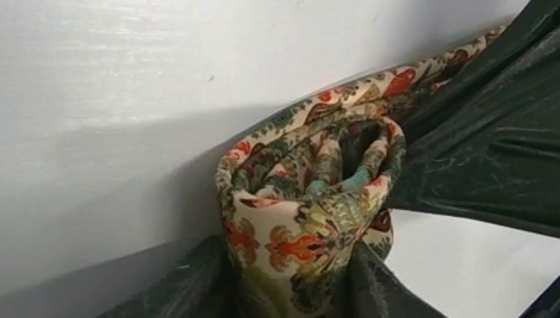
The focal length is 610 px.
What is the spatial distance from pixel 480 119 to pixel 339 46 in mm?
45

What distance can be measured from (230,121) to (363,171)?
3.4cm

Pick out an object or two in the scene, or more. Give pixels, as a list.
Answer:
- small coil [310,188]

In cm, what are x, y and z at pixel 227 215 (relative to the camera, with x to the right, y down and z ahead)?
(-1.1, 1.2, 12.5)

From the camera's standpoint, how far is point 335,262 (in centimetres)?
12.2

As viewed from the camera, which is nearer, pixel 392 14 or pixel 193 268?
pixel 193 268

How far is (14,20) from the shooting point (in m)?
0.105

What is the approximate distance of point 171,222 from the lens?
0.139 m

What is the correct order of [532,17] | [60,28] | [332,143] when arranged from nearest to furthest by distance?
[60,28], [332,143], [532,17]

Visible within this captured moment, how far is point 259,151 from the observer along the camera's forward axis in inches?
5.76

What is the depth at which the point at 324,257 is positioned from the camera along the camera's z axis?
12.1 centimetres

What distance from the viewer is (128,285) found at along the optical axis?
0.436 feet

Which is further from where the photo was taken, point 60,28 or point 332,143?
point 332,143

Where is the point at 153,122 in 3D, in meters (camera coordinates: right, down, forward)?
(-0.027, -0.008, 0.131)

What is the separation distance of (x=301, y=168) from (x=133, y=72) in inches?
1.83

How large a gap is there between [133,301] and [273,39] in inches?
3.14

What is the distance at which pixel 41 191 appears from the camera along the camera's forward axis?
0.372ft

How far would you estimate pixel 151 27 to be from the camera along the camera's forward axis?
0.126m
